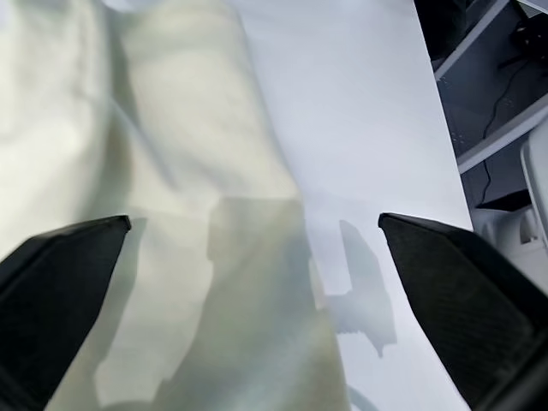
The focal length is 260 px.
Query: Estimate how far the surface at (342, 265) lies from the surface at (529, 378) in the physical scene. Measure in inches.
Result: 3.5
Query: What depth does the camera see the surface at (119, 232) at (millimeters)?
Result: 97
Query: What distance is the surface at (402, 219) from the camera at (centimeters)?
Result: 8.7
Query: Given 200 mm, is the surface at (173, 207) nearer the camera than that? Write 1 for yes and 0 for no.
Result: 1
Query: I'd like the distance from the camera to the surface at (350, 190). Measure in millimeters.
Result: 155
